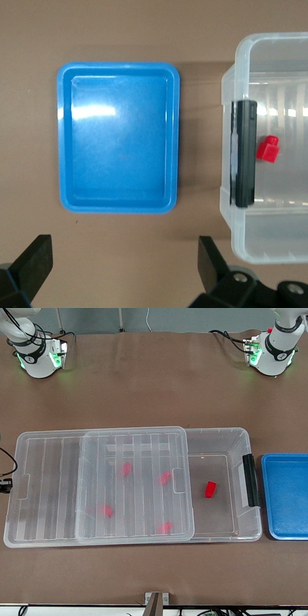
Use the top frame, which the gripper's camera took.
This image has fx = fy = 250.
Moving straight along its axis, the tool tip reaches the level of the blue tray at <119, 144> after 41.7 cm.
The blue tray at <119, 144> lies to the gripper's left.
